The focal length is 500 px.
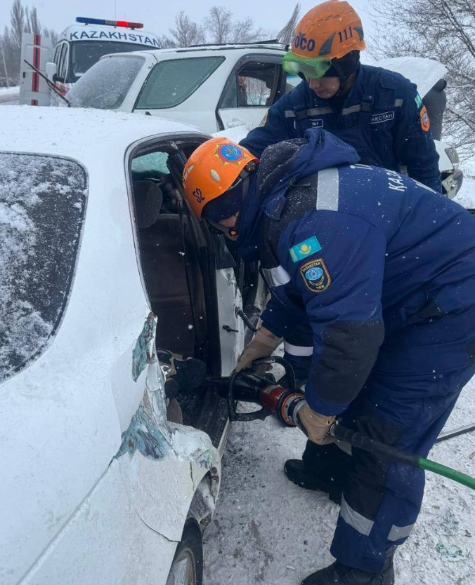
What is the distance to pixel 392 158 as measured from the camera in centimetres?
297

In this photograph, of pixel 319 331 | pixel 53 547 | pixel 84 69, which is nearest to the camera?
pixel 53 547

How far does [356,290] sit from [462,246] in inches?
18.4

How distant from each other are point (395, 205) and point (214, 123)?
10.2 ft

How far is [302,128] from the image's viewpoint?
9.90 ft

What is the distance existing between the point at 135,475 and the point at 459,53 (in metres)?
11.0

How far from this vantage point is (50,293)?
1.17 meters

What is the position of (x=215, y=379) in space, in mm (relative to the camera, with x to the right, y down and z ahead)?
(-95, 372, 2174)

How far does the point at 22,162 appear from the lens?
4.65 feet

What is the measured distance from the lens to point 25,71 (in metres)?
5.70

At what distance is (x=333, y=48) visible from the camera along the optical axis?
2577 millimetres

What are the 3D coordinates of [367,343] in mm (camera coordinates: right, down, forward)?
(387, 152, 1520)

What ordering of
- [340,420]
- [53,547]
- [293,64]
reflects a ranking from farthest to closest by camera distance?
[293,64]
[340,420]
[53,547]

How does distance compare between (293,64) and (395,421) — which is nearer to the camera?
(395,421)

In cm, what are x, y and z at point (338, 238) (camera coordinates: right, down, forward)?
(30, -16, 150)

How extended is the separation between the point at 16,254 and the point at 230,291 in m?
1.28

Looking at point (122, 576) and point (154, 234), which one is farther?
point (154, 234)

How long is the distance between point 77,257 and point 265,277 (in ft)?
2.55

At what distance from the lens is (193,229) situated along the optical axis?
2367 millimetres

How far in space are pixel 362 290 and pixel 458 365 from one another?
51 cm

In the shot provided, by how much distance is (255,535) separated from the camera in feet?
7.25

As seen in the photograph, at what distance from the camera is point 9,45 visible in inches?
1528

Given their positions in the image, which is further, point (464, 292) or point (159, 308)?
point (159, 308)
